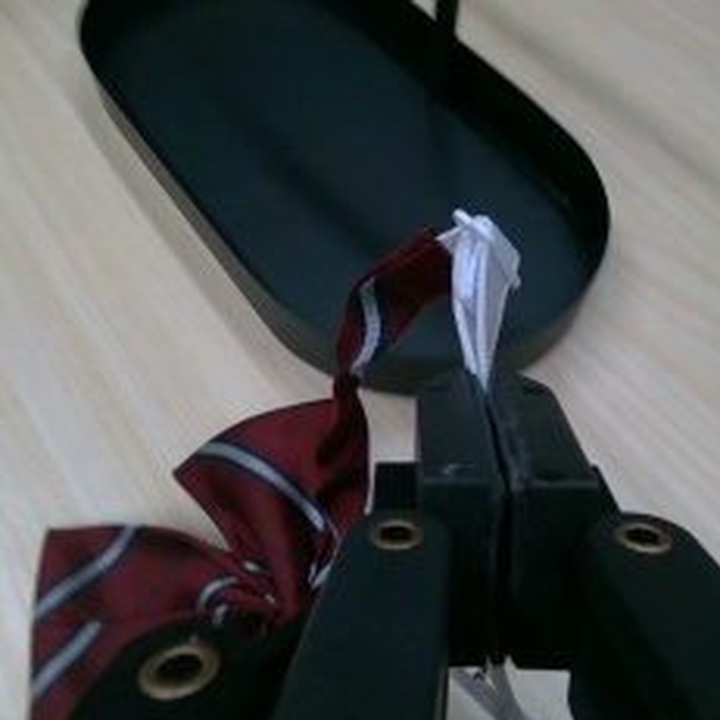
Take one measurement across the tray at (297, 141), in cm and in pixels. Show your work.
True span: about 18.7 cm
Edges: (163, 185), (603, 185)
Span in the image = 603 - 163 = 440 px
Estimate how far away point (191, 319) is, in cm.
27.3
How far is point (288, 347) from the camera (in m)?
0.268
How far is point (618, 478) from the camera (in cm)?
25.0
